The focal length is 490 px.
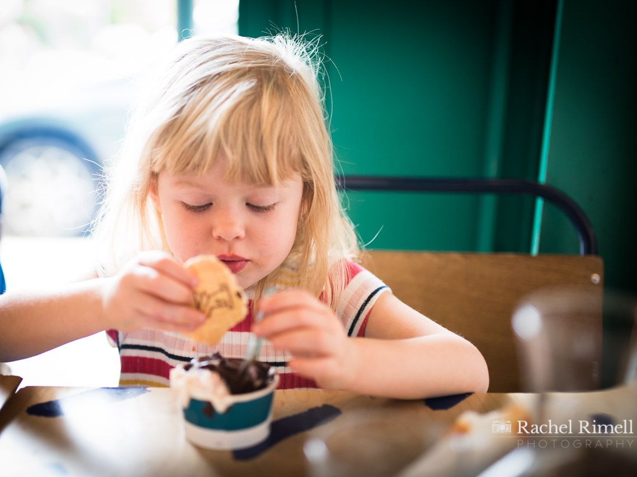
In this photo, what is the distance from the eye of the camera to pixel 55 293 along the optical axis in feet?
2.38

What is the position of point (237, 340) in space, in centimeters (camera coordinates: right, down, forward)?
(-16, 20, 94)

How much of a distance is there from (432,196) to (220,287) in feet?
5.27

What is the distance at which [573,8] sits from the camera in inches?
64.4

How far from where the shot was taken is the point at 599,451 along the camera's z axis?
445 mm

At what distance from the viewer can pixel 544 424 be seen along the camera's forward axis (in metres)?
0.51

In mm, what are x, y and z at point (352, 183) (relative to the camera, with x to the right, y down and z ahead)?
(92, -151, 1350)

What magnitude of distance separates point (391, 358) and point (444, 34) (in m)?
1.63

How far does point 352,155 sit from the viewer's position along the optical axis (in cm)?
201

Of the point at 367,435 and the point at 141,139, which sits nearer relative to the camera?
the point at 367,435

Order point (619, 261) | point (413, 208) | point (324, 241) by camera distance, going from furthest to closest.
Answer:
point (413, 208)
point (619, 261)
point (324, 241)

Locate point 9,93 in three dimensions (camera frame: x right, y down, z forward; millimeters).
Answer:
(-2157, -1012, 3381)

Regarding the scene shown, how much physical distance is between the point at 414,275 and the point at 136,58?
9.59ft

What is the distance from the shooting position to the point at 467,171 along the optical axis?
2.01 m

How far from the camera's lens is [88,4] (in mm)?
3234

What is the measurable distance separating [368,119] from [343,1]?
0.45 m

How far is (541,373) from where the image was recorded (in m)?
0.48

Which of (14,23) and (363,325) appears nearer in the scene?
(363,325)

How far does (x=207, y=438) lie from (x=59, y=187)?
3.38 metres

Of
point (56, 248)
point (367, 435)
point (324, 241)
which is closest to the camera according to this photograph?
point (367, 435)

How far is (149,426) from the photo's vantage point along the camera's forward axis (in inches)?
20.9

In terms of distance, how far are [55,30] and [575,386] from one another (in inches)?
152

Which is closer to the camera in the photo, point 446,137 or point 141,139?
point 141,139
